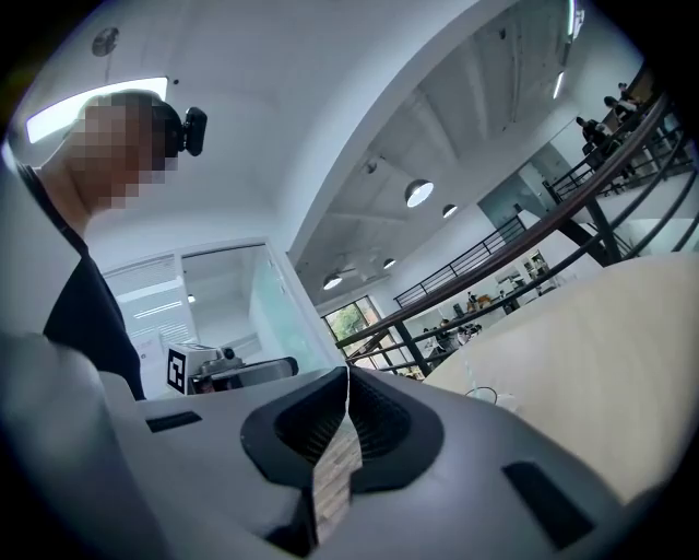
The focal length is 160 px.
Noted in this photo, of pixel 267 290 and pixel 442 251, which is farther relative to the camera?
pixel 442 251

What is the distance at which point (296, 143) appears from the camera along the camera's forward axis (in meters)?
1.383

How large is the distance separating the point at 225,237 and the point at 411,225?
6244mm

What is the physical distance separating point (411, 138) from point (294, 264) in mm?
3773

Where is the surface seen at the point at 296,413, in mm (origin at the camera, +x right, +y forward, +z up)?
(-25, 64, -61)

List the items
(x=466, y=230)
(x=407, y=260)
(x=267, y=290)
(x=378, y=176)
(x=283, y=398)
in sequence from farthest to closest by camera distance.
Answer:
(x=407, y=260)
(x=466, y=230)
(x=378, y=176)
(x=267, y=290)
(x=283, y=398)

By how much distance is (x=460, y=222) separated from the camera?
5.175 meters

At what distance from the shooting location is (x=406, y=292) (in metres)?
7.014

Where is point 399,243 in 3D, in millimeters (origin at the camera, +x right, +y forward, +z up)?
(2059, 6641, 1673)

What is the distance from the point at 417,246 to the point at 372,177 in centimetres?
386.1

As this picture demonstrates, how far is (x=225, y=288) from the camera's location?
1636 millimetres

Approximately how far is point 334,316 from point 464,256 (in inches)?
210.87

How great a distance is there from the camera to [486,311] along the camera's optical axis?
72.4 centimetres

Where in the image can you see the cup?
(484,395)

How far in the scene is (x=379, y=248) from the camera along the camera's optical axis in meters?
6.664

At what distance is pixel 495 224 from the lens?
14.891ft

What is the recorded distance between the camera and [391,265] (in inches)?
261.68

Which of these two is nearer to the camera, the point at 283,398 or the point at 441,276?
the point at 283,398
